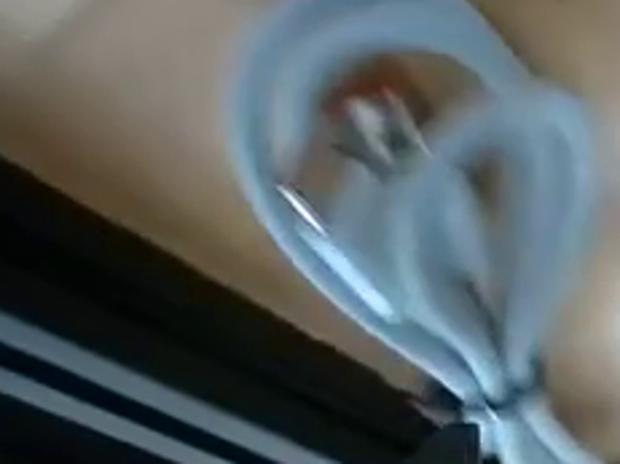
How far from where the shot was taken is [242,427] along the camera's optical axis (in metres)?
0.153

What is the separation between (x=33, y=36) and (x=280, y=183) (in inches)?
1.31

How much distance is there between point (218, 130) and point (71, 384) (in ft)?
0.168

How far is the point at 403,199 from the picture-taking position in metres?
0.111

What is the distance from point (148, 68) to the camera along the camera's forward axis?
4.47 inches

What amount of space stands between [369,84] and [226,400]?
2.64 inches

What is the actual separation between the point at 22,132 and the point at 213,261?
3.6 centimetres

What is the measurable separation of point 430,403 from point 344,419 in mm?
19

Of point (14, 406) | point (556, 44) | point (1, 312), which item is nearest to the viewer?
point (556, 44)

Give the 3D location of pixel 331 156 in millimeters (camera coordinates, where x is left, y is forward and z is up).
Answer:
(-3, 114, 9)

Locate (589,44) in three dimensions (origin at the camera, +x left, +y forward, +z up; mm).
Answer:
(-34, 103, 23)

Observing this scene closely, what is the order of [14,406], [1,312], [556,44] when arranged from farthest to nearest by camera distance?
[14,406] → [1,312] → [556,44]

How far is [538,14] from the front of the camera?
10.1cm

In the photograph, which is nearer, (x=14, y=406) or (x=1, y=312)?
(x=1, y=312)

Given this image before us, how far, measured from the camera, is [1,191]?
5.20 inches

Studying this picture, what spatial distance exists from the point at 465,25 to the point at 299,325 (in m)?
0.081

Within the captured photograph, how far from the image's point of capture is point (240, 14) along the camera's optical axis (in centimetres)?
10.5

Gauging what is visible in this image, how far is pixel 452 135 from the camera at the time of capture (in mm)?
108

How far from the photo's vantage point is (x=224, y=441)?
158mm

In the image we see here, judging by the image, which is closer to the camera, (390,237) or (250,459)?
(390,237)

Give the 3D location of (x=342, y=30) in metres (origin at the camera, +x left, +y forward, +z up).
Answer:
(-0.004, 0.099, 0.022)

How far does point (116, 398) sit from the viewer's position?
0.485 feet
